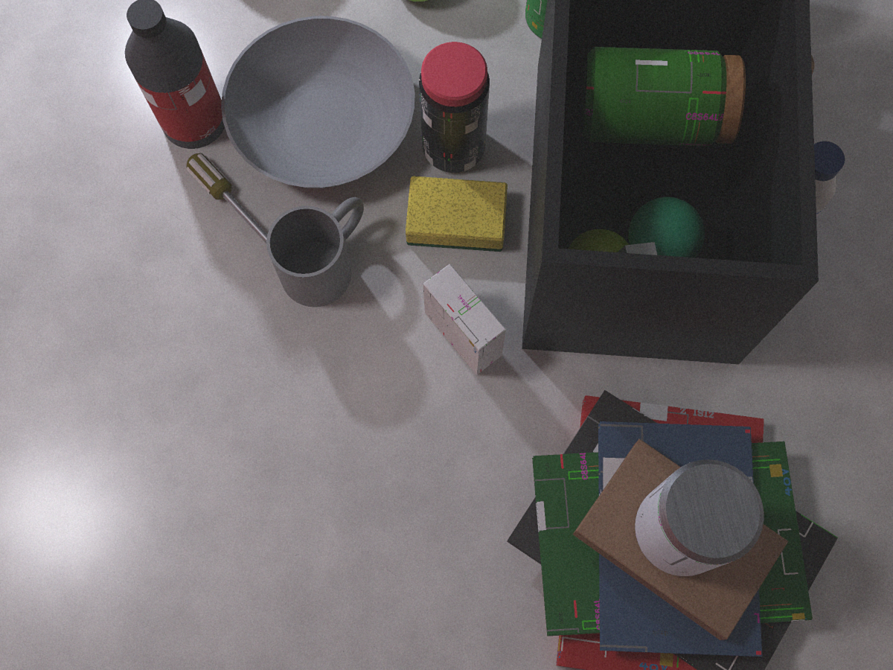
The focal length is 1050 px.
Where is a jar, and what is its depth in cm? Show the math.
Pixel: (662, 96)
Edge pixels: (582, 93), (744, 99)
Span in the image = √((744 − 582)² + (99 − 93)²) = 162 px
True span ≈ 12.9 cm
Distance = focal length × true span / span in the image = 1050 × 12.9 / 162 = 83.6 cm
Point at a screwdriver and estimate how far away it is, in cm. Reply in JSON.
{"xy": [219, 187], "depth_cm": 100.2}
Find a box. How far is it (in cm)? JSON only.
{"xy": [463, 318], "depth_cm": 89.9}
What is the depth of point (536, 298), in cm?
84.0
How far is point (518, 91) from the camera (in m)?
1.06
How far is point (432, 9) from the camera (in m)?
1.08
